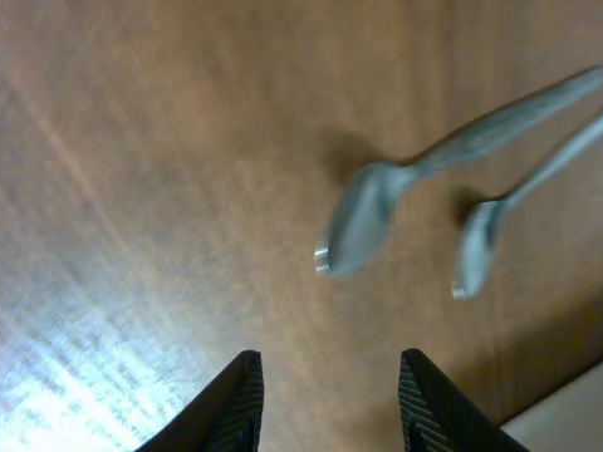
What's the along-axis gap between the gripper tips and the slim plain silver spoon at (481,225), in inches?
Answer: 2.6 inches
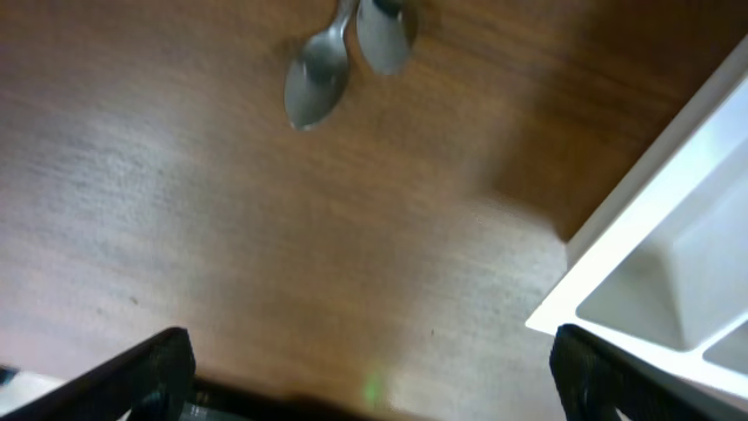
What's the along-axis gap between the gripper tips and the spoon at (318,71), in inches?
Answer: 4.4 inches
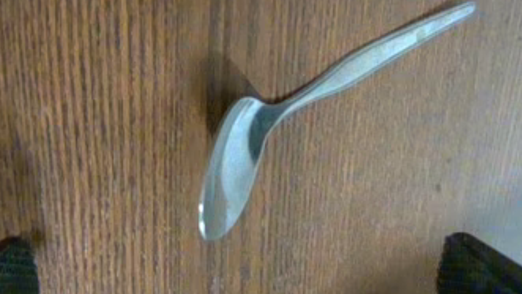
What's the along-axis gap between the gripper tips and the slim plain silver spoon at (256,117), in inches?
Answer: 1.8 inches
